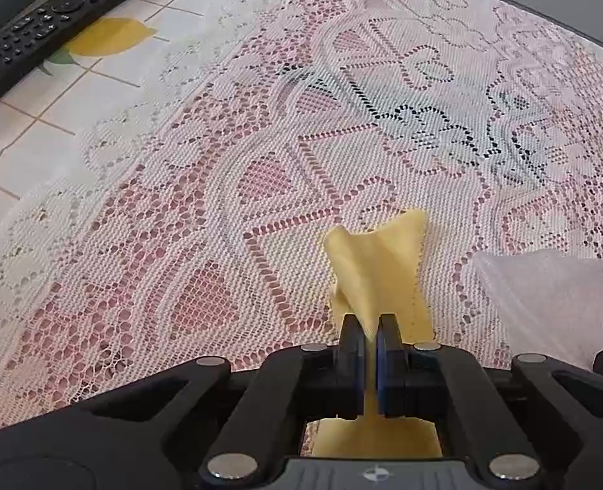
1. Estimate how far from the lens pixel (x=517, y=195) is. Measure in cm.
24.6
2. I'm trying to tell which is farther from the camera, pixel (x=229, y=462) or pixel (x=387, y=42).
pixel (x=387, y=42)
3. Would you say pixel (x=422, y=224) lies more than 30 centimetres from where the camera is?
No
4. How far is pixel (x=6, y=184) from me, looking through this camera, in cm?
20.4
5. Which sits further from the lens, pixel (x=80, y=251) or pixel (x=26, y=31)?
pixel (x=26, y=31)
